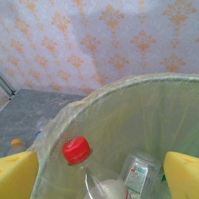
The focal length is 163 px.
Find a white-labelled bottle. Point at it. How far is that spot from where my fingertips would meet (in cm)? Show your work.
Where the fingertips would meet: pixel (101, 159), depth: about 9.3 cm
White-labelled bottle: pixel (137, 176), depth: about 26.2 cm
Forward = object depth - fingertip depth = 26.2 - 9.3 = 16.9 cm
Right of the fingertips: about 5.9 cm
Down from the fingertips: about 9.2 cm
Straight-line distance = sqrt(forward^2 + right^2 + down^2) = sqrt(16.9^2 + 5.9^2 + 9.2^2) = 20.1 cm
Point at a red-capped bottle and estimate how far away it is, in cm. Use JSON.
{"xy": [76, 150], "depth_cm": 17.3}
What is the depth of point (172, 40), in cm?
36.3
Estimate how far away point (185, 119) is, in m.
0.24
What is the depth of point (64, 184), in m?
0.18
